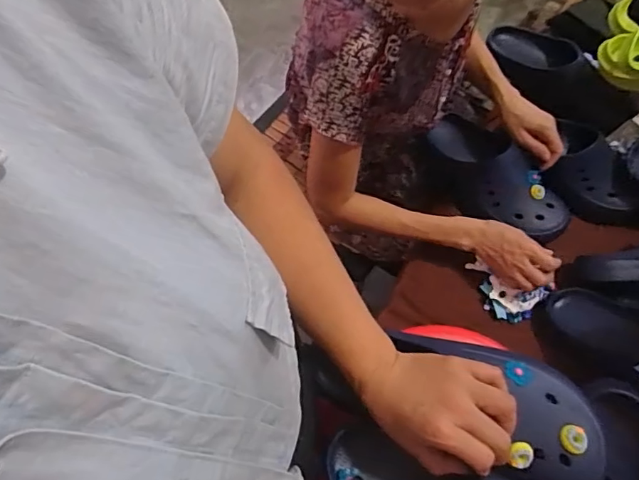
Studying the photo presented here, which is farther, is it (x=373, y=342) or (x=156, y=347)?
(x=373, y=342)

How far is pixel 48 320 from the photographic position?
0.535 ft

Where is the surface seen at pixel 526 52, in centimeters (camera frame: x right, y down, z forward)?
(37.5, -34.1, 91.6)

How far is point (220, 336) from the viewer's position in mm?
222

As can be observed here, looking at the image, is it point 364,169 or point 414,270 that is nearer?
point 414,270

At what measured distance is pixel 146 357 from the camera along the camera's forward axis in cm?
18.8

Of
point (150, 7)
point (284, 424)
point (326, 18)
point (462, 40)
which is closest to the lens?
point (150, 7)

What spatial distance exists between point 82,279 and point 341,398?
38.2 cm

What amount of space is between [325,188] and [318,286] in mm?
343

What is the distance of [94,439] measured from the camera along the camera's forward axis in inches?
6.98

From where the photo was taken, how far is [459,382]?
1.373 feet

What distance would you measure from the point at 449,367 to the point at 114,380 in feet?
1.035

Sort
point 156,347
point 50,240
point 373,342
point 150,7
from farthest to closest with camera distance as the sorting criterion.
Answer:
point 373,342 → point 150,7 → point 156,347 → point 50,240

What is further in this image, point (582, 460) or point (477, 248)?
point (477, 248)

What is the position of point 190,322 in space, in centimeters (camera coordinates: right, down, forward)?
(-5.3, 3.4, 20.7)

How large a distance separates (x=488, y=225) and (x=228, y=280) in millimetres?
612

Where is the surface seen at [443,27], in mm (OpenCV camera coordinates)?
(159, -272, 646)

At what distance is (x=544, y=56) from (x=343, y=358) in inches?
29.10

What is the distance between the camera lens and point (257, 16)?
1.789m

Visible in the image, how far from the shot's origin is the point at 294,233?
16.26 inches

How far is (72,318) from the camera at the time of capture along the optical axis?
0.168 meters

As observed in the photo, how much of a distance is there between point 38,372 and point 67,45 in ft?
0.368

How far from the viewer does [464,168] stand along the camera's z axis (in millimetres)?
843
